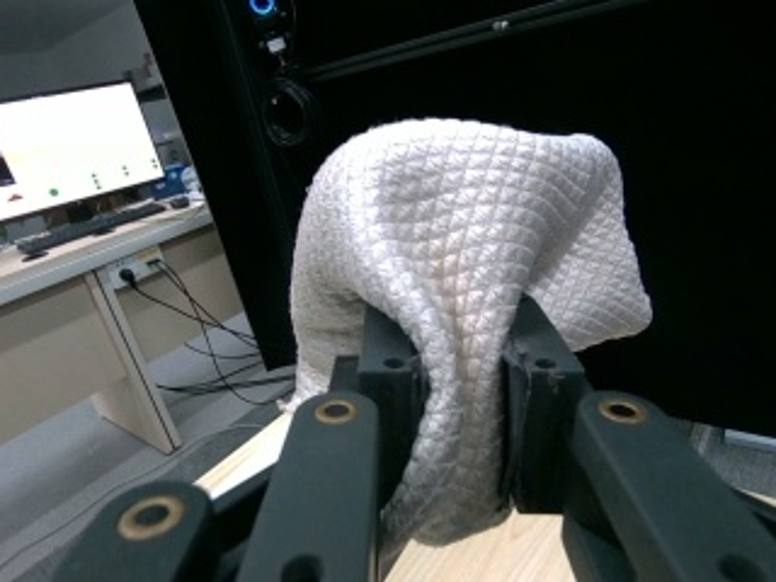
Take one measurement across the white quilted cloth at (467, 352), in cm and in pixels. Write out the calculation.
Real size ≈ 7.3 cm
Edge pixels: (458, 536), (480, 124)
Size in the image = sqrt((480 - 458)^2 + (536 - 124)^2) = 413 px
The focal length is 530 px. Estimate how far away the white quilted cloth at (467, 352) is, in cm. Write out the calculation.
Depth = focal length * real size / size in the image = 530 * 7.3 / 413 = 9.4 cm
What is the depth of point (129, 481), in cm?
167.5
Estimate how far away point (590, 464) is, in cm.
6.8
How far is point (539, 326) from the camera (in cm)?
9.3
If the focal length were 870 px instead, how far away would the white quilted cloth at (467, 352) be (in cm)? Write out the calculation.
Depth = focal length * real size / size in the image = 870 * 7.3 / 413 = 15.4 cm
